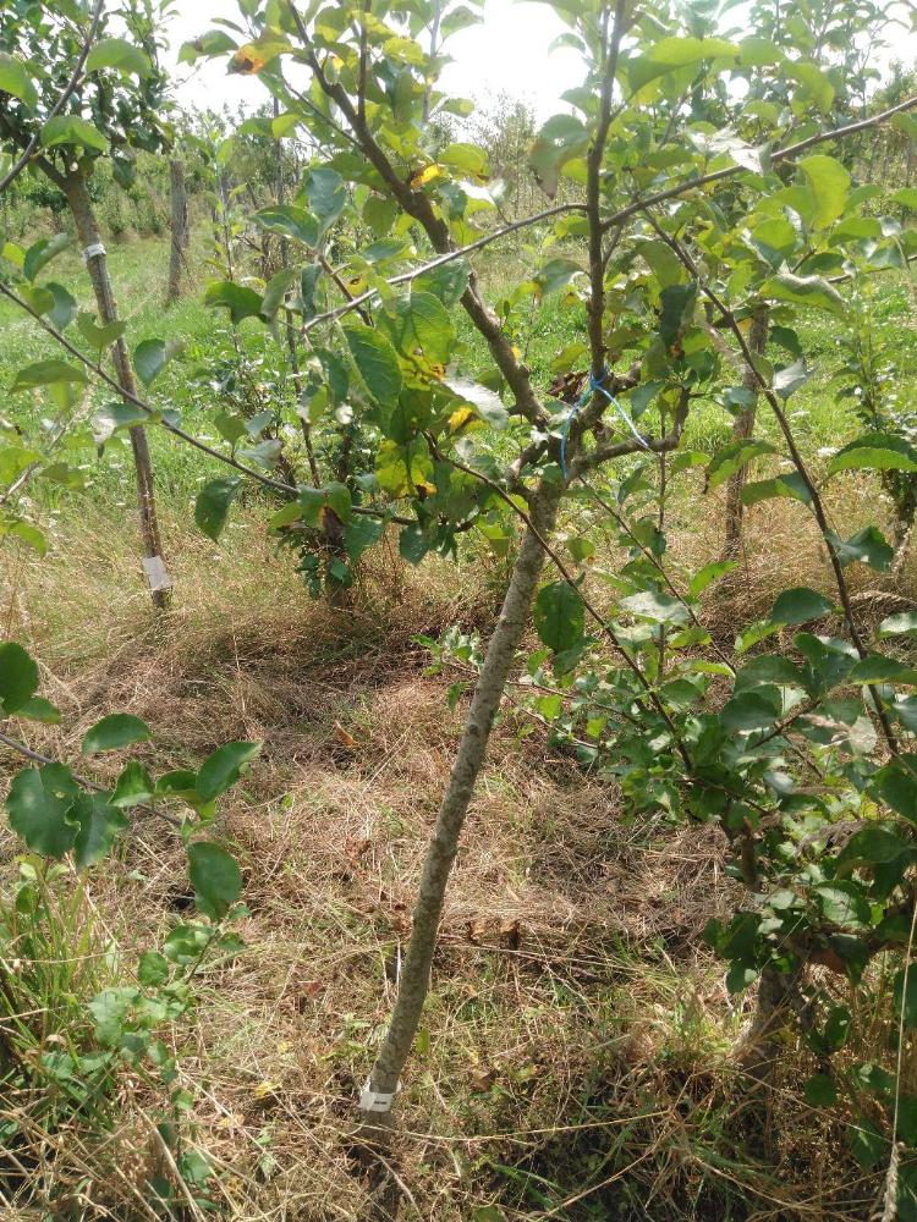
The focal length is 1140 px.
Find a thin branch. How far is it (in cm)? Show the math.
Location: (799, 466)
Edges: (644, 209), (894, 752)
Span in the image = √((894 - 644)² + (752 - 209)²) = 598 px
True span ≈ 54.2 cm
Distance from the camera = focal length · true span / span in the image = 1140 · 54.2 / 598 = 103.3 cm
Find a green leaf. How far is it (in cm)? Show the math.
Location: (676, 58)
Edges: (627, 73), (734, 43)
Span in the image = √((734 - 627)² + (73 - 43)²) = 111 px
True span ≈ 8.8 cm
Distance from the camera = focal length · true span / span in the image = 1140 · 8.8 / 111 = 90.4 cm
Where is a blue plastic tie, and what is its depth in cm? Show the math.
Location: (582, 403)
Edges: (560, 471), (611, 394)
Span in the image = √((611 - 560)² + (471 - 394)²) = 92 px
True span ≈ 9.5 cm
Distance from the camera = focal length · true span / span in the image = 1140 · 9.5 / 92 = 117.7 cm
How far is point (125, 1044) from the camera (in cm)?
137.7
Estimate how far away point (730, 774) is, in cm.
125.1
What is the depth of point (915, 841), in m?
1.12
